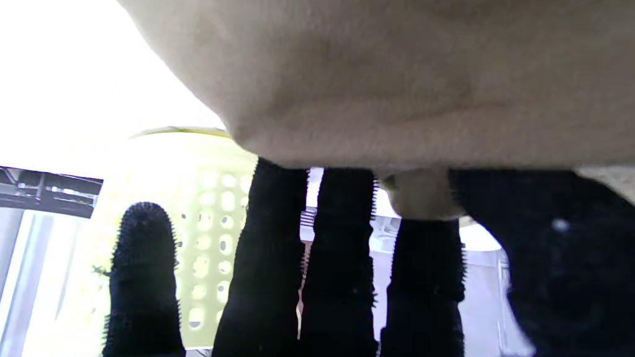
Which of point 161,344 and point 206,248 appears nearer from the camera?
point 161,344

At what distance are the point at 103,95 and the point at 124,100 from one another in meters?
0.013

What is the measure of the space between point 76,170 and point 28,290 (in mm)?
152

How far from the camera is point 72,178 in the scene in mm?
436

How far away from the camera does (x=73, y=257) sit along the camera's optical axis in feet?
1.418

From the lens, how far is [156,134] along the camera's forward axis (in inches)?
11.27

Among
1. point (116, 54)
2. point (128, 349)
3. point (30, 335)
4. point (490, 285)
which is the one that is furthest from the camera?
point (490, 285)

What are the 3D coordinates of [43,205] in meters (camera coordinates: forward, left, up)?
(0.421, 0.338, -0.034)

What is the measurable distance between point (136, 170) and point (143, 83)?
81mm

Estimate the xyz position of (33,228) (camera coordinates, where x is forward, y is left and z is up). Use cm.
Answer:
(41.6, 34.7, -6.1)

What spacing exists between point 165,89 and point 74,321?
0.181m

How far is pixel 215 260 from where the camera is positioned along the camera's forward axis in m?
0.258

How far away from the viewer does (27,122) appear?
0.929ft

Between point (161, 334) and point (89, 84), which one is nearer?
point (161, 334)

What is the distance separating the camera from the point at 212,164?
10.86 inches

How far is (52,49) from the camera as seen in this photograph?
0.195 metres

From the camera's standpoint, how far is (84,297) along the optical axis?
9.86 inches
